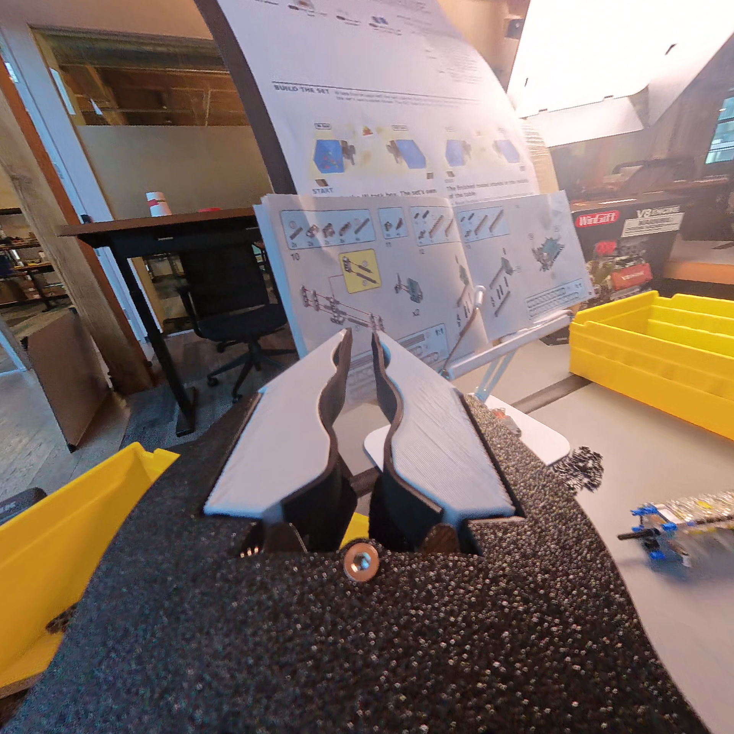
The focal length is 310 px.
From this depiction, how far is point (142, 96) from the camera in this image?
9.560 ft

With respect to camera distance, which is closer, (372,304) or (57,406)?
(372,304)

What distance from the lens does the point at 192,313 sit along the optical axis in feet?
6.038

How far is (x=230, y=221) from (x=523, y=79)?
129.3 centimetres

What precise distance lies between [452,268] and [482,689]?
24.7 cm

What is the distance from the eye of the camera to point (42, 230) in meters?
1.679

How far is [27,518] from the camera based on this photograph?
24.7 centimetres

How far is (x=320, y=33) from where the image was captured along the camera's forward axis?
25.0 cm

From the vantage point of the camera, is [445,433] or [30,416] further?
[30,416]

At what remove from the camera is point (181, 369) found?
8.144ft

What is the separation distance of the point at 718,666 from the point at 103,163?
4.057 metres

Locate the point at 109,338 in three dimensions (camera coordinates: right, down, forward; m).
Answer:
(-1.634, -0.183, 1.957)

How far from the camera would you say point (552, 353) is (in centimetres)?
60.7

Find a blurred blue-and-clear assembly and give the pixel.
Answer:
(683,528)

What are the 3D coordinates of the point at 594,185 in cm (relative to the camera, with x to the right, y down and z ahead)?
(44.3, -35.3, 60.0)

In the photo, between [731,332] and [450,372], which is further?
[731,332]

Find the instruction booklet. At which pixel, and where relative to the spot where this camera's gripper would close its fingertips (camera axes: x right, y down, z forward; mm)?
(397, 278), offset (21, -48, 64)

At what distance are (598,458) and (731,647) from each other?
0.174 m

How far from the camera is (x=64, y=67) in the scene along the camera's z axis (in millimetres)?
2637
